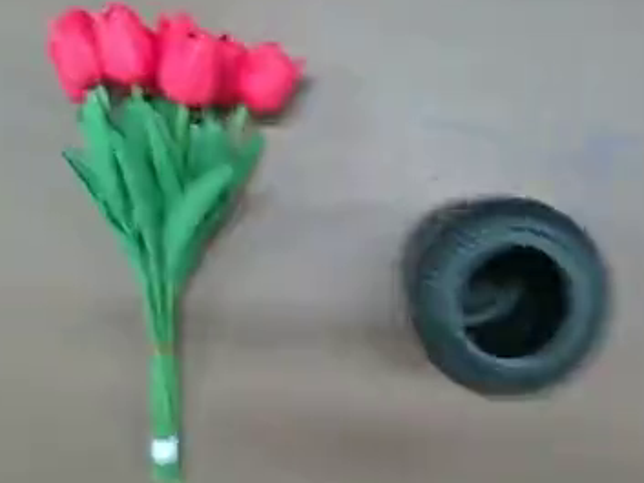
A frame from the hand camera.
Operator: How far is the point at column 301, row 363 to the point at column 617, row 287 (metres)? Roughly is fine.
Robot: Approx. 0.24 metres.
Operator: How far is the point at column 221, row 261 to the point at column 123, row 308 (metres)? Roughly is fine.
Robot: Approx. 0.08 metres.
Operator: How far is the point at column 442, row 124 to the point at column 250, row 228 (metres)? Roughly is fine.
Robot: Approx. 0.16 metres.
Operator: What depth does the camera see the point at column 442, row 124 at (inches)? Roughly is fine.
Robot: Approx. 20 inches.
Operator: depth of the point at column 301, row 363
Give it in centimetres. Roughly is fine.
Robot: Approx. 52 centimetres.
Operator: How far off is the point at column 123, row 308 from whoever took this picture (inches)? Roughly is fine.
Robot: Approx. 21 inches.
